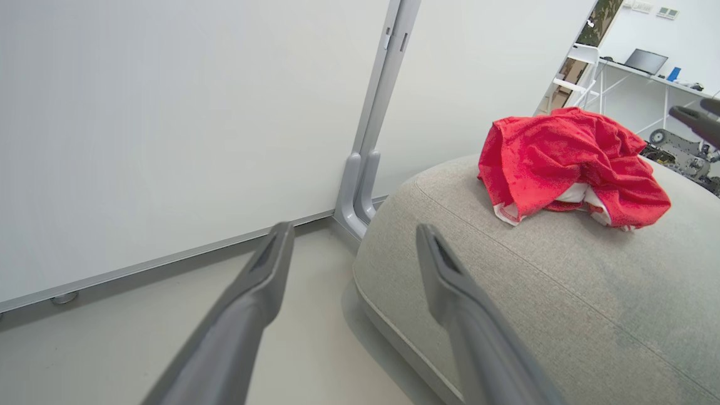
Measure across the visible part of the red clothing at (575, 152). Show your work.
Physical size ≈ 13.7 cm
Edge pixels: (573, 210), (577, 108)
Apparent size = √((577 - 573)² + (210 - 108)²) = 102 px
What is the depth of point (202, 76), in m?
0.43
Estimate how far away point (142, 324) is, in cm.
52.3
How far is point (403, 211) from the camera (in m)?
0.46
